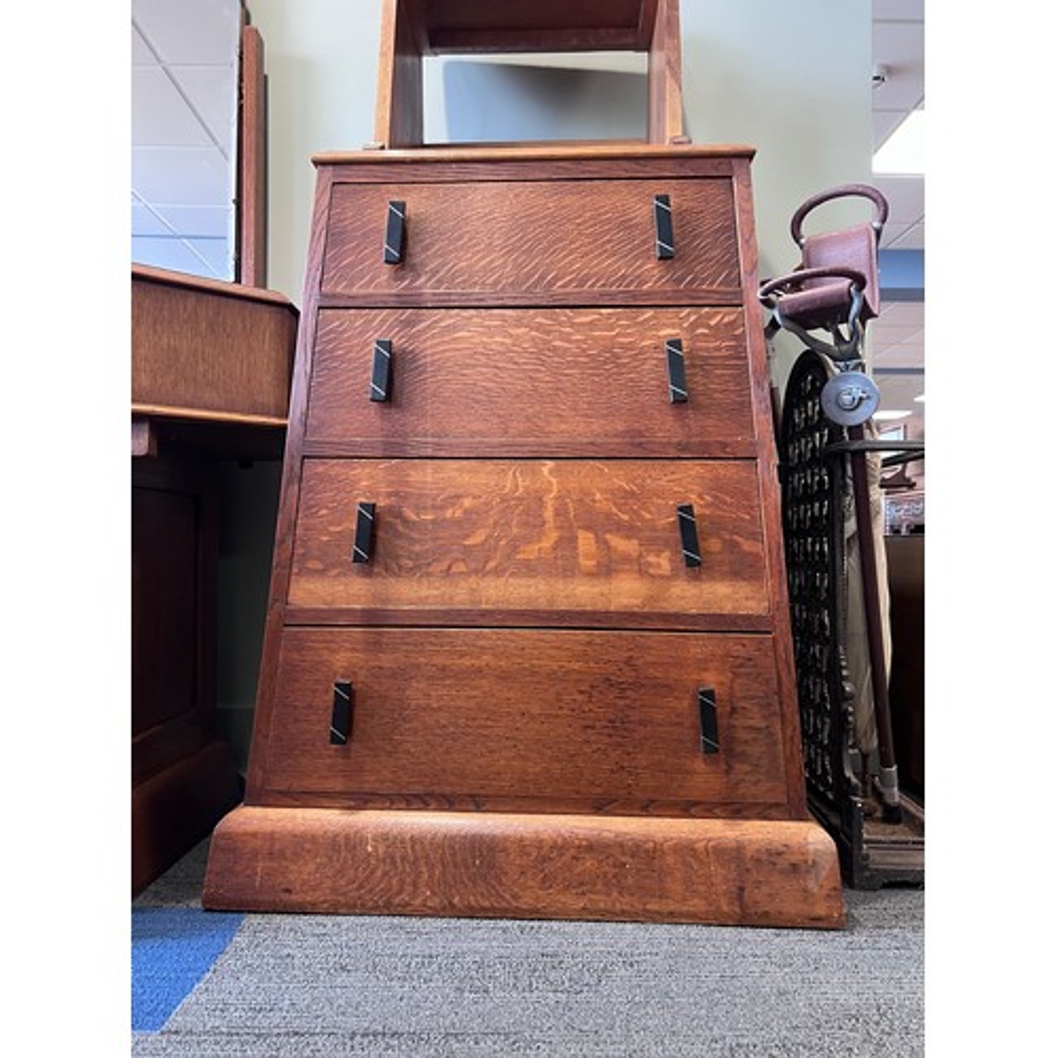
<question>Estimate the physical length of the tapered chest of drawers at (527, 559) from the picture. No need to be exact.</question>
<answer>92 centimeters</answer>
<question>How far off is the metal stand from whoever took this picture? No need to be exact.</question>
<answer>114 centimeters</answer>
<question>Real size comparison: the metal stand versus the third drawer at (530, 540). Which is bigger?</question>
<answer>The metal stand</answer>
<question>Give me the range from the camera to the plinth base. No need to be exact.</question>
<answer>99 centimeters</answer>
